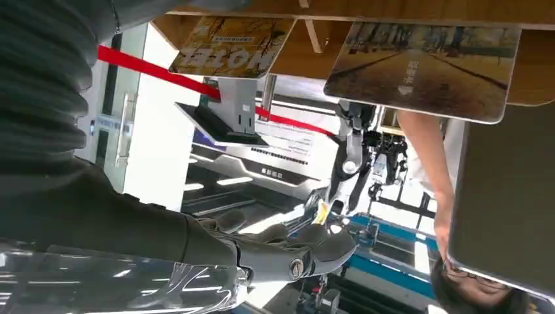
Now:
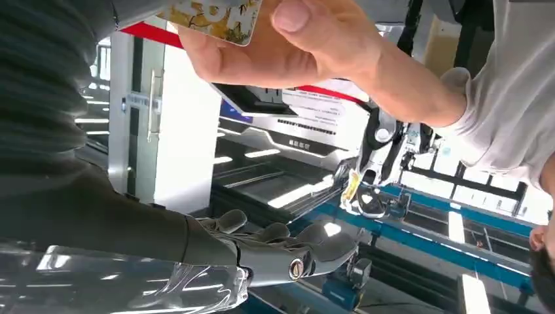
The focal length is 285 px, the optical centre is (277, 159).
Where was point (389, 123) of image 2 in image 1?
[356, 156]
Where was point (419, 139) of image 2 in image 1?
[386, 171]
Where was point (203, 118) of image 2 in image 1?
[176, 143]
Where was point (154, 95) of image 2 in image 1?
[125, 119]
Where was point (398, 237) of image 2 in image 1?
[367, 268]
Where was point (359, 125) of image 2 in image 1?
[330, 156]
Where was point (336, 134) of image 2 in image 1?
[308, 164]
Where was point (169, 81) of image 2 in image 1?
[143, 106]
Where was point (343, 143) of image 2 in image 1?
[315, 173]
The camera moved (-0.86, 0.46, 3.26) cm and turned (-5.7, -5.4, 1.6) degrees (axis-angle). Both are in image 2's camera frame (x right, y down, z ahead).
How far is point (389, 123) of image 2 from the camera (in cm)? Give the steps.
Same point in image 1: (356, 156)
Lens distortion: small
Corrected for the turn = (356, 156) rotated by (5.7, 5.4, -1.6) degrees = (386, 124)
Shift in x = 386 − 389 = -3 px, too small to triangulate
Depth by eye ≈ 170.4 cm
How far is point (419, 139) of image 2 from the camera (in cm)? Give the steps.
Same point in image 1: (386, 171)
Lens distortion: small
Corrected for the turn = (386, 171) rotated by (5.7, 5.4, -1.6) degrees = (418, 139)
Shift in x = 418 − 419 = -1 px, too small to triangulate
Depth by eye ≈ 395.2 cm
